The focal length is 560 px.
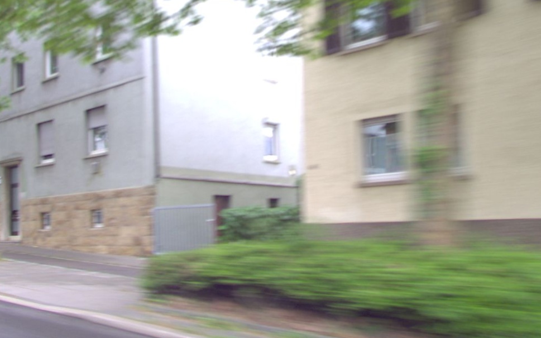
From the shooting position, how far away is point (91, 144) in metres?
19.1

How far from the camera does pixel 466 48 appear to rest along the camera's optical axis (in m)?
5.98

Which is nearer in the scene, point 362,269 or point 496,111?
point 362,269

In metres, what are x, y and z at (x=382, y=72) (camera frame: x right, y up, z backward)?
(2.38, 2.00, -12.20)

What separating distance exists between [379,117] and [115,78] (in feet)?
31.5

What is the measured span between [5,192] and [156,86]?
976cm

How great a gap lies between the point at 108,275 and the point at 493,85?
28.8 feet

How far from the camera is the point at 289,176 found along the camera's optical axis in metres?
22.6

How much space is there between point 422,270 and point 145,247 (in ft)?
42.1

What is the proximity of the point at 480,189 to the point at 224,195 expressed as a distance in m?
10.3

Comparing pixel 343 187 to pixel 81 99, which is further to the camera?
pixel 81 99

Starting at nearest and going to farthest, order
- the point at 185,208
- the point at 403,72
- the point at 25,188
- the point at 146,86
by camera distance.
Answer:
the point at 403,72
the point at 185,208
the point at 146,86
the point at 25,188

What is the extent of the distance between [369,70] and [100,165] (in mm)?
10039

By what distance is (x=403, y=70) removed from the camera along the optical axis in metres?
11.9

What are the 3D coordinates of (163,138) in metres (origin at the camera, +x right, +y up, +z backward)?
(-3.41, 0.94, -17.47)

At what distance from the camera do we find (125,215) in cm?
1733

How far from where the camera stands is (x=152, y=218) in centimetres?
1673

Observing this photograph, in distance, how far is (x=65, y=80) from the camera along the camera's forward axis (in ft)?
65.6

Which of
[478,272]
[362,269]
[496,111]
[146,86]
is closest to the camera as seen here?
[478,272]

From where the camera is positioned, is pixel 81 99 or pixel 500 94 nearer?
pixel 500 94

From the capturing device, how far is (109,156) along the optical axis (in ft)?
59.1

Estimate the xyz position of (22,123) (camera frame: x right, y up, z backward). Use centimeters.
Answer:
(-996, 177, -2179)

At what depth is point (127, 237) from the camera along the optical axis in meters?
17.2
